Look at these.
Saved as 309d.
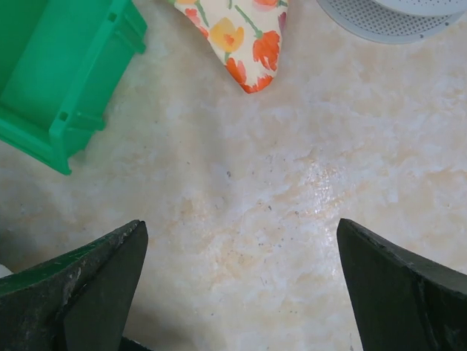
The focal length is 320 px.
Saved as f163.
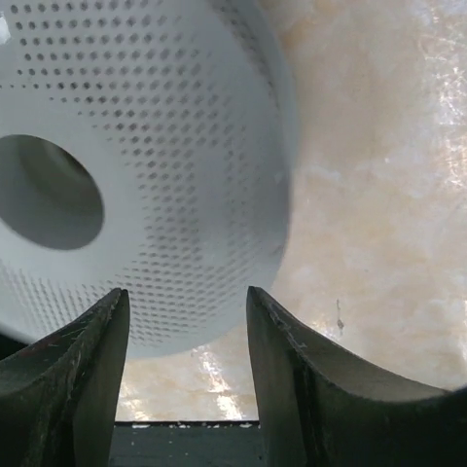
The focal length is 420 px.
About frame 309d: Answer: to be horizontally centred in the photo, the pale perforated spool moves left.
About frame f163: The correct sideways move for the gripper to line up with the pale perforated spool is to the left.
